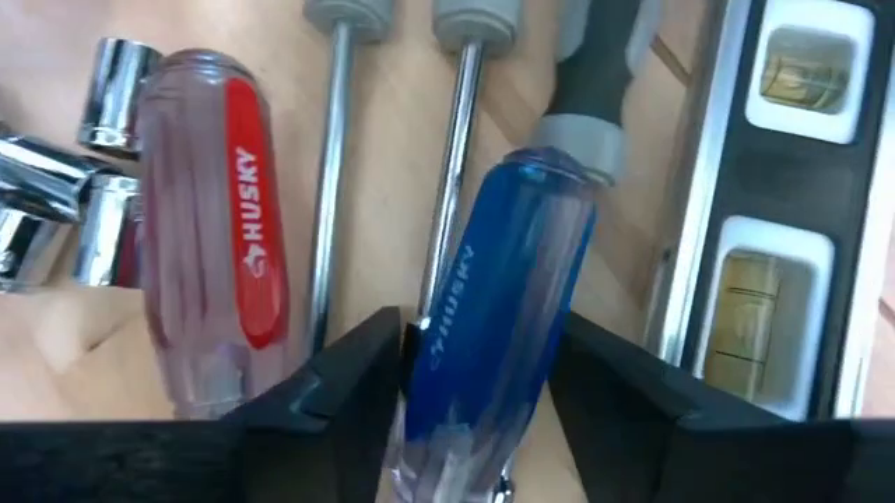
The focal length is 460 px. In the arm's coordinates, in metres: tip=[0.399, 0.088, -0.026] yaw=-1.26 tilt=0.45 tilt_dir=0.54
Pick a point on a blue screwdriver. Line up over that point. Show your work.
Blue screwdriver: pixel (483, 299)
Spot straight below the gripper: (489, 323)
Error right in the image ≈ -0.001 m
Error up in the image ≈ 0.007 m
Image right, in the arm's axes = (cos(yaw), sin(yaw)) = (cos(-1.26), sin(-1.26)) = (0.306, -0.952)
Image up, in the arm's axes = (-sin(yaw), cos(yaw)) = (0.952, 0.306)
Move = error right * image right + error up * image up = -0.001 * (0.306, -0.952) + 0.007 * (0.952, 0.306) = (0.006, 0.003) m
Target = tip + move = (0.399, 0.088) + (0.006, 0.003) = (0.405, 0.091) m
Distance to move = sqrt(0.006^2 + 0.003^2) = 0.007 m
Already lined up (within 0.02 m)? 0.007 < 0.02, so yes
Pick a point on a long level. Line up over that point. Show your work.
Long level: pixel (776, 210)
Spot straight below the gripper: (489, 323)
Error right in the image ≈ 0.052 m
Error up in the image ≈ 0.023 m
Image right, in the arm's axes = (cos(yaw), sin(yaw)) = (cos(-1.26), sin(-1.26)) = (0.306, -0.952)
Image up, in the arm's axes = (-sin(yaw), cos(yaw)) = (0.952, 0.306)
Move = error right * image right + error up * image up = 0.052 * (0.306, -0.952) + 0.023 * (0.952, 0.306) = (0.038, -0.042) m
Target = tip + move = (0.399, 0.088) + (0.038, -0.042) = (0.437, 0.046) m
Distance to move = sqrt(0.038^2 + (-0.042)^2) = 0.057 m
Already lined up (within 0.02 m)? 0.057 >= 0.02, so no
